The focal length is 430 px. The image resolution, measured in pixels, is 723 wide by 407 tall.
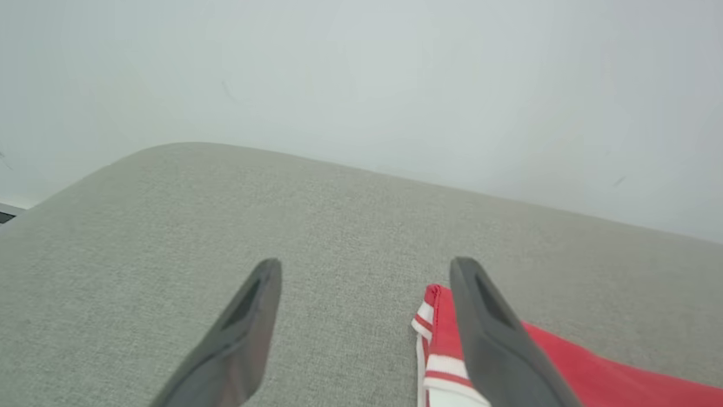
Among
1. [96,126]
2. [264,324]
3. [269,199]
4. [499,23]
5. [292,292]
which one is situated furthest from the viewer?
[96,126]

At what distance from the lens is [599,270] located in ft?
1.065

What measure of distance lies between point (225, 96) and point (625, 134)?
54.9cm

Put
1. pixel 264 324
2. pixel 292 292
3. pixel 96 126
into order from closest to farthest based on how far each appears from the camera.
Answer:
pixel 264 324 → pixel 292 292 → pixel 96 126

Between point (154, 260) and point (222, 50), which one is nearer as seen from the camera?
point (154, 260)

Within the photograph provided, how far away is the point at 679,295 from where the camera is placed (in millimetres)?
309

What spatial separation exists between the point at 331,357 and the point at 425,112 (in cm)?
43.5

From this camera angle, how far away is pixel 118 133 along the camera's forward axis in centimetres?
67.9

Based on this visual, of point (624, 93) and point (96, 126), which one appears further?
point (96, 126)

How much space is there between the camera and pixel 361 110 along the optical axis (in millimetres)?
604

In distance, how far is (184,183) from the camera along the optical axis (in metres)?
0.396

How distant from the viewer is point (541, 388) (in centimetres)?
6.6

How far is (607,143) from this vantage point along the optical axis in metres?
0.565

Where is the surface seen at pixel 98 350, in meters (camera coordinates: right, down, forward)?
(-0.145, 0.081, 0.219)

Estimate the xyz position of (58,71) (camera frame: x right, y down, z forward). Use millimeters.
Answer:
(-458, -199, 648)

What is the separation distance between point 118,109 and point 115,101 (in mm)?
12

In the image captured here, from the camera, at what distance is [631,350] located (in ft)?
0.812

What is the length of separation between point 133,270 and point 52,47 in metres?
0.541

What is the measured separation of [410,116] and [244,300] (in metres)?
0.535

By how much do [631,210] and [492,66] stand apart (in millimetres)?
287

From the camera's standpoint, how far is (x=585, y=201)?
600 mm

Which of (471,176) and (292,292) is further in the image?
(471,176)

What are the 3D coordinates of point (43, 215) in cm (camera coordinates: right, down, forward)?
(-26.2, 0.9, 33.9)
